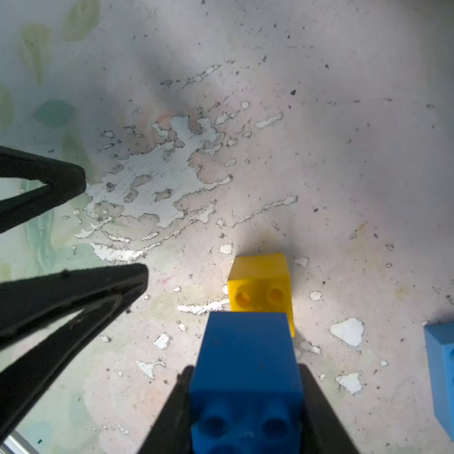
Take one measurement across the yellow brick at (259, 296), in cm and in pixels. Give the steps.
Physical span ≈ 3.1 cm
Edge pixels: (229, 299), (291, 294)
Span in the image = sqrt((291 - 229)^2 + (299 - 294)^2) = 62 px
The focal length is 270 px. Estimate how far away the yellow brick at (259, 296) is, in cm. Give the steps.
Depth = focal length * physical span / span in the image = 270 * 3.1 / 62 = 13.5 cm
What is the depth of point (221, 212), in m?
0.170
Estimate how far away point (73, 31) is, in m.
0.159
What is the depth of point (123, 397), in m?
0.198
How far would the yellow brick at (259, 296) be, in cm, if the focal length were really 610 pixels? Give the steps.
Depth = focal length * physical span / span in the image = 610 * 3.1 / 62 = 30.5 cm
